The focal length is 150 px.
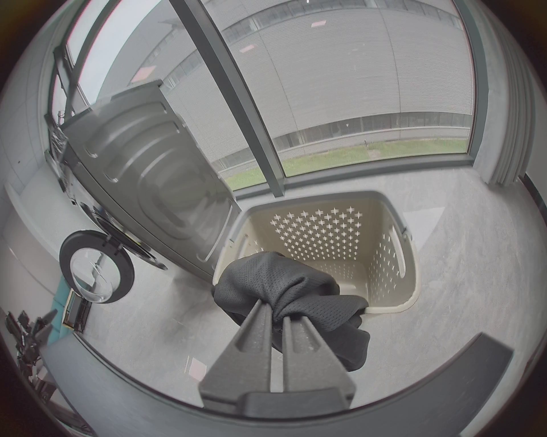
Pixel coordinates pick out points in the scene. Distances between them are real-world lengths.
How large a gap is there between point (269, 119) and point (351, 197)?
26.48 inches

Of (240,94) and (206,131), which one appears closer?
(240,94)

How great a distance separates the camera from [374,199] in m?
0.289

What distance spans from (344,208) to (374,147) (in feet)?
2.318

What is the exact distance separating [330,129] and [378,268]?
735 mm

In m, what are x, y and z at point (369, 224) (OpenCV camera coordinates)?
(0.244, 0.016, 0.341)

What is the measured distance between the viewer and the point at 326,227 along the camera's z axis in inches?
16.17

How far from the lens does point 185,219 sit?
43.4 cm

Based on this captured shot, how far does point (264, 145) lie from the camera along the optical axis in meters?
0.747

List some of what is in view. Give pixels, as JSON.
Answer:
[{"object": "cloth", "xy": [285, 284]}]

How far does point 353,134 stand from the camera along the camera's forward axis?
0.710 metres

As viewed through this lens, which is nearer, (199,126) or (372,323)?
(372,323)

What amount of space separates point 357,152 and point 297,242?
2.304 feet

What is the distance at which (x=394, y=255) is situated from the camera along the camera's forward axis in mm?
243

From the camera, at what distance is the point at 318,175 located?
2.932ft

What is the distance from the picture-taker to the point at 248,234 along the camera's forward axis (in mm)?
417

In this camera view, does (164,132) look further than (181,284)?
No

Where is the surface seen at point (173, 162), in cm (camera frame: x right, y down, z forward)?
(-32.1, -17.6, 39.9)
